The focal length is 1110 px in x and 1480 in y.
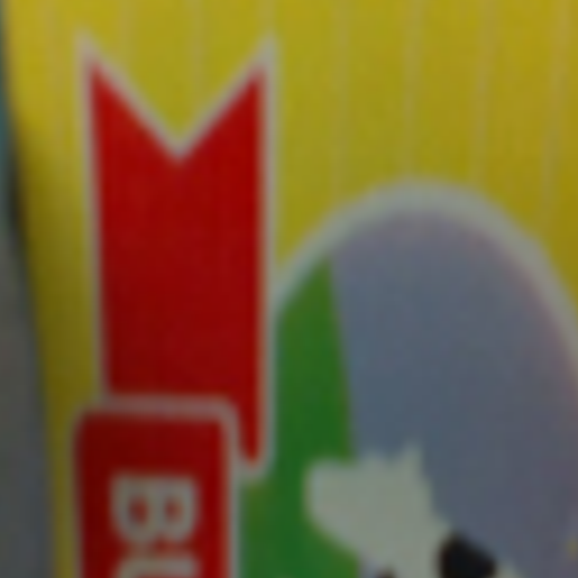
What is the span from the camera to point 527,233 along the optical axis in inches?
2.44

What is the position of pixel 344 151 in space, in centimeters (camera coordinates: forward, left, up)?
(6.1, -0.3, 0.6)

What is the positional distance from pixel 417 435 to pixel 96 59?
0.080 feet

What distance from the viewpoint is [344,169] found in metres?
0.061

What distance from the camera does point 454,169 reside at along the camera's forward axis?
0.200 ft

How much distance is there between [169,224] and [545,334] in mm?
22

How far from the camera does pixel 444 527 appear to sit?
6.7 centimetres

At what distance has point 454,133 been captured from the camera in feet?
0.198

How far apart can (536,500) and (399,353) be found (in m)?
0.011

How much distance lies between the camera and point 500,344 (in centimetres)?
6.4

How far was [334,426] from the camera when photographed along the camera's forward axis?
65 mm

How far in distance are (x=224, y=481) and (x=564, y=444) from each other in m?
0.020

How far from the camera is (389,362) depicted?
0.064 meters

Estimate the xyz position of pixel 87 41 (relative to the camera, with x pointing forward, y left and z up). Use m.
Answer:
(0.059, 0.011, 0.010)
